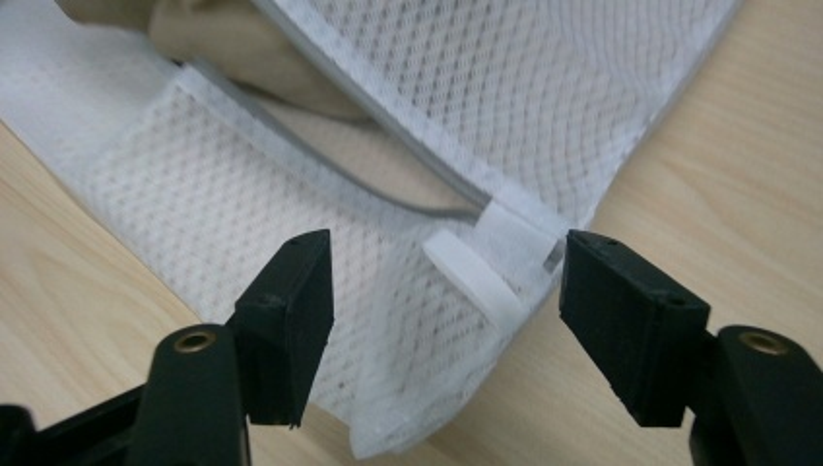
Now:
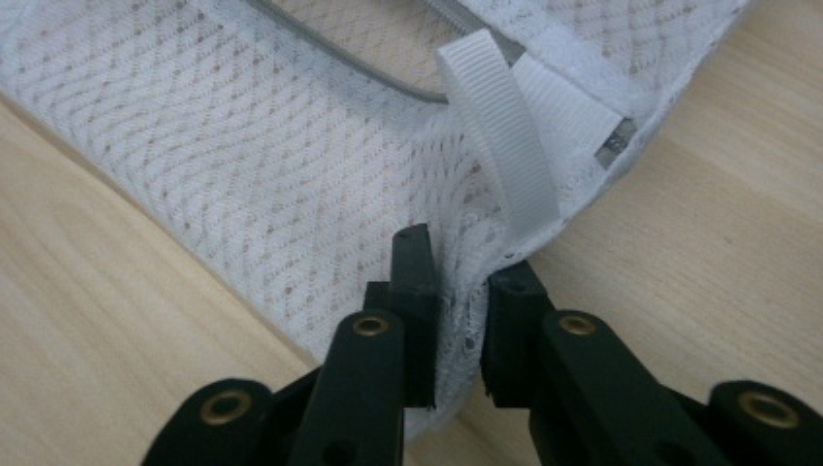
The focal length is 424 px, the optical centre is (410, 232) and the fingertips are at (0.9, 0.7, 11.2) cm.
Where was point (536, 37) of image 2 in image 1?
[499, 190]
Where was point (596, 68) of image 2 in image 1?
[538, 210]
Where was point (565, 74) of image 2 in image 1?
[519, 214]
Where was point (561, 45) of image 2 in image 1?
[515, 195]
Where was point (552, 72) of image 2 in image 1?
[510, 213]
